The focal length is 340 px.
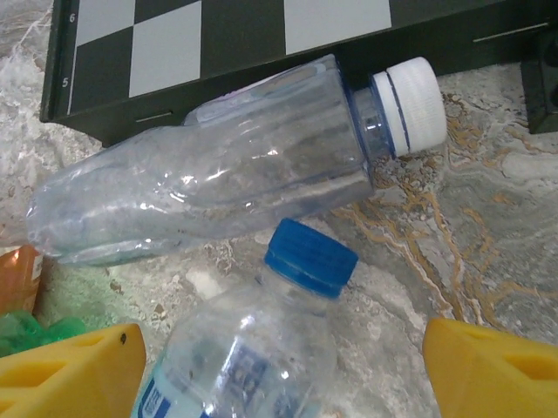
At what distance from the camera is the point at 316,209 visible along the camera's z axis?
0.407 ft

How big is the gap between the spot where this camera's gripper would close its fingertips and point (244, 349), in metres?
0.016

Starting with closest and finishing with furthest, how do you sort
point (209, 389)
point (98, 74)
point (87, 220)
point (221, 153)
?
point (209, 389) < point (221, 153) < point (87, 220) < point (98, 74)

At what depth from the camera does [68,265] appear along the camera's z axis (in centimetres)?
16.2

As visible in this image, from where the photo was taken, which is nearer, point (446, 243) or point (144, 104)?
point (446, 243)

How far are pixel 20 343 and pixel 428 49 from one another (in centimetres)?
21.5

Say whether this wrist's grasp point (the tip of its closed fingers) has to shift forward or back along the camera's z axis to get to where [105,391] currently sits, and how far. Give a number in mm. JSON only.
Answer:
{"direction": "back", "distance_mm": 19}

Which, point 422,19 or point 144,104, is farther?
point 144,104

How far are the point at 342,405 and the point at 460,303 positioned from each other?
64mm

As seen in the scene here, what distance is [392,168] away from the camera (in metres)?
0.150

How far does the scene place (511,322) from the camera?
0.125m

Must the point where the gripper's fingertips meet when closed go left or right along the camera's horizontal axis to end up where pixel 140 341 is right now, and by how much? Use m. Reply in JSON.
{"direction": "left", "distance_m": 0.039}

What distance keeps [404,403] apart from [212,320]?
0.084 meters

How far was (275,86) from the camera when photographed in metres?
0.122

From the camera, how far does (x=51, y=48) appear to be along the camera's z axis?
18.6cm

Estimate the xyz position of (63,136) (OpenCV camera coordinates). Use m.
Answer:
(-0.151, -0.051, 0.235)

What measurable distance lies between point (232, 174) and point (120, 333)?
0.212 feet

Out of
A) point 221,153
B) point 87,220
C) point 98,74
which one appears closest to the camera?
point 221,153

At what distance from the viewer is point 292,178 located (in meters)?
0.118

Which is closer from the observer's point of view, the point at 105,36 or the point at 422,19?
the point at 422,19

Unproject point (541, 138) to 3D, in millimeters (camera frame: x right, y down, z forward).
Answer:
(102, -28, 132)

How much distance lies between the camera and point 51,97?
0.588 ft

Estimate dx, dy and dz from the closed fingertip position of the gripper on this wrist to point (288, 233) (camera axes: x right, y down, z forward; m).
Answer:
(0.002, -0.027, 0.025)

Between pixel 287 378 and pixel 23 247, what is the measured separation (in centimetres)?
16.5

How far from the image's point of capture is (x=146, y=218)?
14.4 centimetres

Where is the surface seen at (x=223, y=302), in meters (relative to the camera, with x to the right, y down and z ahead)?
(-0.019, 0.032, 0.116)

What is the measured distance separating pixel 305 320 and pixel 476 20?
11.5 cm
